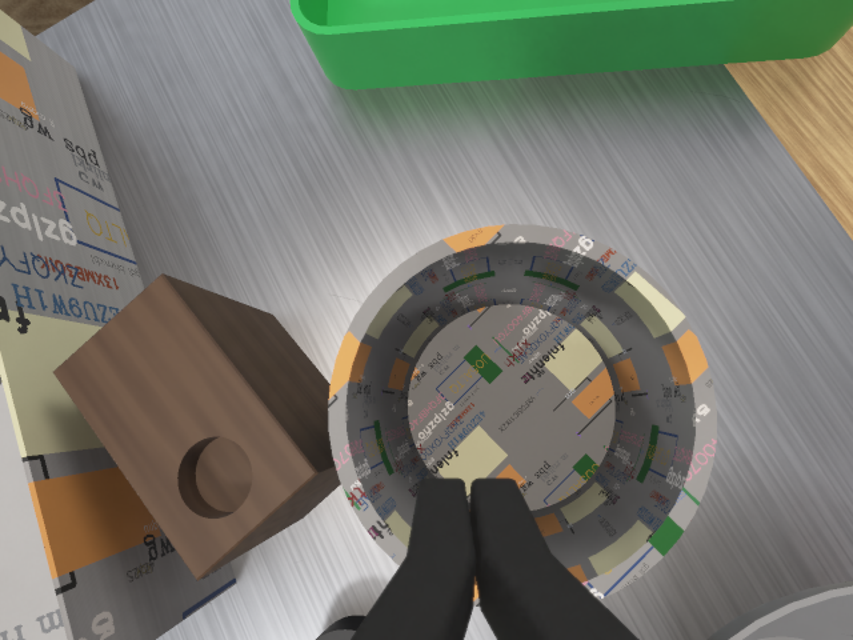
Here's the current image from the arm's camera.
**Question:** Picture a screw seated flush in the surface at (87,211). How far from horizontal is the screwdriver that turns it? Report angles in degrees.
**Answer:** 0 deg

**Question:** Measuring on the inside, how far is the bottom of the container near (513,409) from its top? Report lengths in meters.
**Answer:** 0.072 m

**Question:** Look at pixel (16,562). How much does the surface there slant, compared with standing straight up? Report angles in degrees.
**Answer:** 90 deg

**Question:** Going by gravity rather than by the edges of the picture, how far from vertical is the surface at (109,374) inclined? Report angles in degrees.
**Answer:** 90 deg

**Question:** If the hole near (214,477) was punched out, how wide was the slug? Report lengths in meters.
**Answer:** 0.019 m

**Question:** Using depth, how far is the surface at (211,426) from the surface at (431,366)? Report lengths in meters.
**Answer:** 0.082 m

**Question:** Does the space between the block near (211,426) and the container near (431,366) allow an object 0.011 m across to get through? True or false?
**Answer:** false

